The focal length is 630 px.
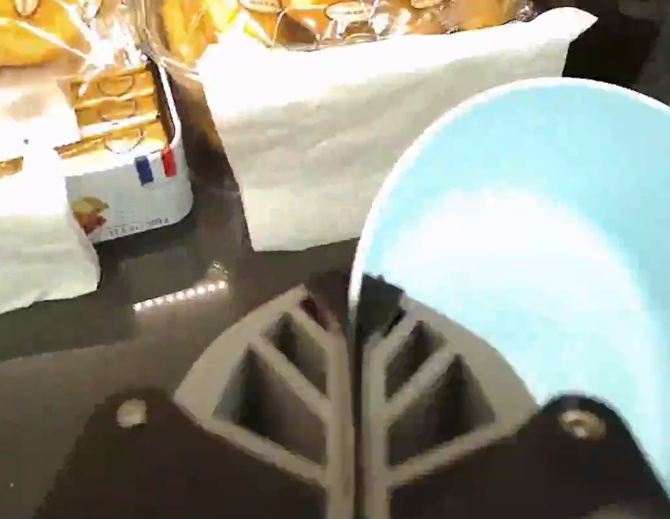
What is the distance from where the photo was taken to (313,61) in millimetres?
242

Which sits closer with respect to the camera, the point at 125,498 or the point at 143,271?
the point at 125,498

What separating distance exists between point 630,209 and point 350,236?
0.634 feet

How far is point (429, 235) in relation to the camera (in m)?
0.16

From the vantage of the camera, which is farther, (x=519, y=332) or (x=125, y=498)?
(x=519, y=332)

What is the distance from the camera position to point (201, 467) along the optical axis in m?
0.07

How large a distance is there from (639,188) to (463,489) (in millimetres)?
111

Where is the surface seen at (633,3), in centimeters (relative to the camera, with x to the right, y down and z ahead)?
(14.4, -11.8, 27.3)

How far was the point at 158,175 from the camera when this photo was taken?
281 millimetres

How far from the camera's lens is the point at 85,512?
69 millimetres

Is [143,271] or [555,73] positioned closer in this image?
[555,73]

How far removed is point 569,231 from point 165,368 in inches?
8.23

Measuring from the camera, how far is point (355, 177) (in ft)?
1.05

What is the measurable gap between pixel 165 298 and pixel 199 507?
25.9 cm

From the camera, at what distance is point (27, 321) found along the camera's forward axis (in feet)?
1.01

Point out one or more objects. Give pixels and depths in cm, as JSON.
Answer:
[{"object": "light-blue bowl", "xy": [605, 272], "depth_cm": 16.9}]

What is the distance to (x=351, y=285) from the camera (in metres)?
0.12

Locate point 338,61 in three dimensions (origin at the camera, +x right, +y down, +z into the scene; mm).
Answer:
(1, -78, 244)
